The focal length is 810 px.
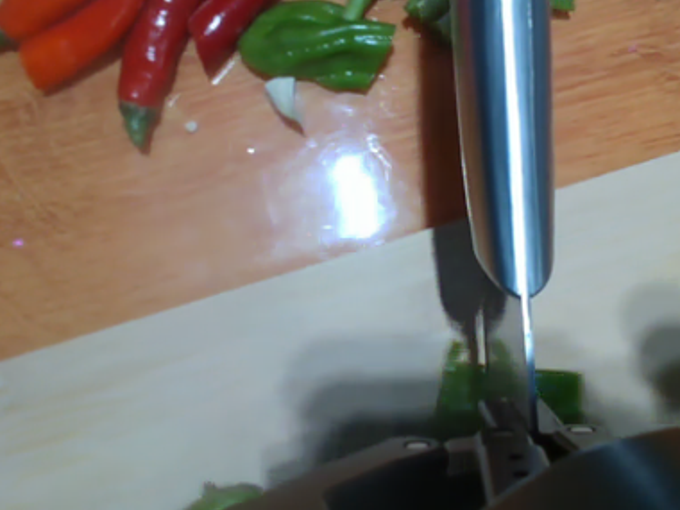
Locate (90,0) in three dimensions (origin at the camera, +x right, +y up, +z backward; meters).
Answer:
(-0.088, 0.090, -0.289)

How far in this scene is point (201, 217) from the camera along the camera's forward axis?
0.981 ft

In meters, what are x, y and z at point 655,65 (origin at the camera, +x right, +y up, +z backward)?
(0.120, 0.072, -0.302)

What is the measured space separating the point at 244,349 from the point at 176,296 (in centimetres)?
3.7

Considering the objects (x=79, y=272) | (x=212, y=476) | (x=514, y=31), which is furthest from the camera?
(x=79, y=272)

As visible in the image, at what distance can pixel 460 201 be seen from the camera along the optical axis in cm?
29.9

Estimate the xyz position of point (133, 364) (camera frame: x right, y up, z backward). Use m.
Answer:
(-0.070, -0.037, -0.279)

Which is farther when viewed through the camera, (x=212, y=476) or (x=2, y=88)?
(x=2, y=88)

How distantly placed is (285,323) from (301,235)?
1.42 inches

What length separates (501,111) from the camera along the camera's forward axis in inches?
7.55

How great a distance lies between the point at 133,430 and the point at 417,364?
9.9 cm

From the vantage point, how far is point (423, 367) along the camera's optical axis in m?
0.28

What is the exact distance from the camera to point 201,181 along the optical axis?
0.984 ft

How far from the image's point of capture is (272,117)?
0.30 m

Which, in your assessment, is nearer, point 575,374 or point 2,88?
point 575,374

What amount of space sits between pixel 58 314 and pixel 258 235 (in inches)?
3.02

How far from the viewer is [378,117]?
0.987 ft

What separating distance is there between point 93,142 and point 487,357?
16.2 centimetres

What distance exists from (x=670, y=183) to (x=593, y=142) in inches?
1.24

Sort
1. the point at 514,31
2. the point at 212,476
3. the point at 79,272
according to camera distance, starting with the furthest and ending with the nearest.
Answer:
the point at 79,272
the point at 212,476
the point at 514,31

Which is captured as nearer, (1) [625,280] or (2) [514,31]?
(2) [514,31]

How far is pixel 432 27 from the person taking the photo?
11.77 inches

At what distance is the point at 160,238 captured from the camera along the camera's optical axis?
0.980ft
